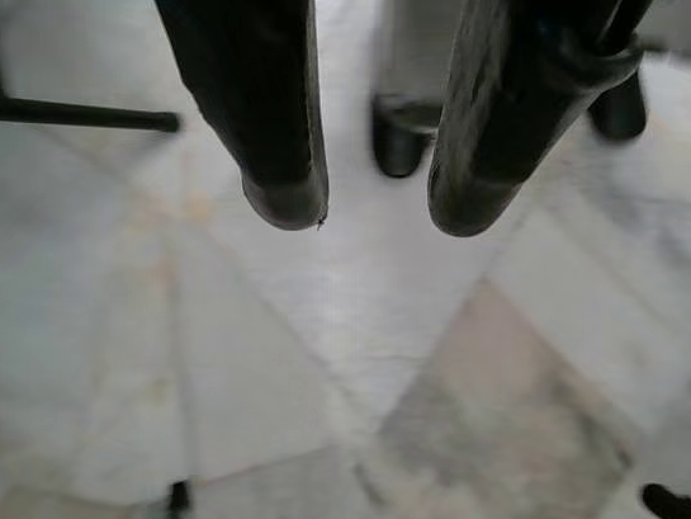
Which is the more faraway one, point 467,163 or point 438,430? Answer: Point 438,430.
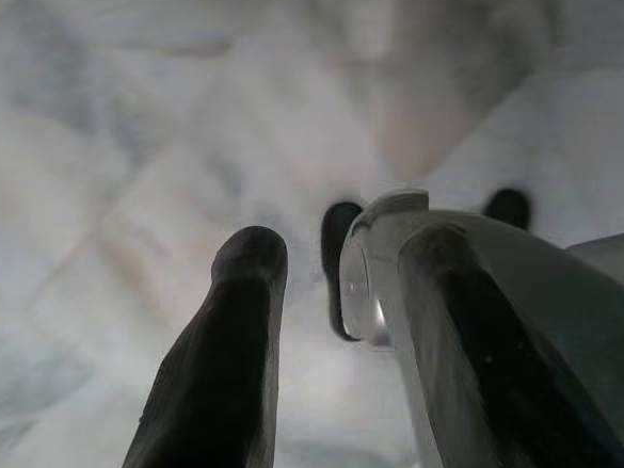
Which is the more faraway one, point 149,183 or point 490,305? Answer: Point 149,183.
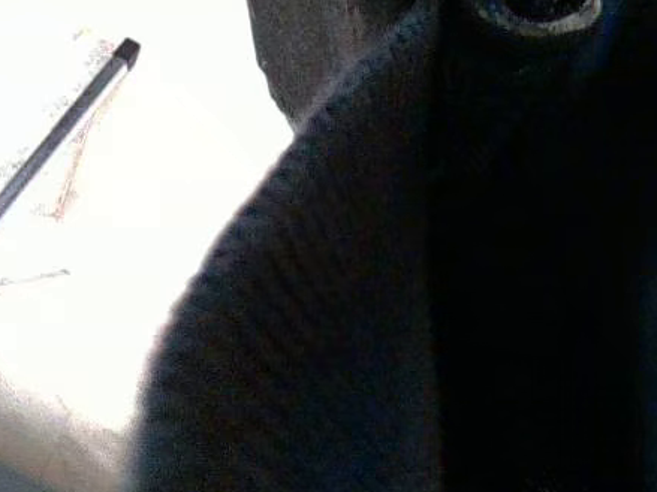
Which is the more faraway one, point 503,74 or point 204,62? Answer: Point 204,62.
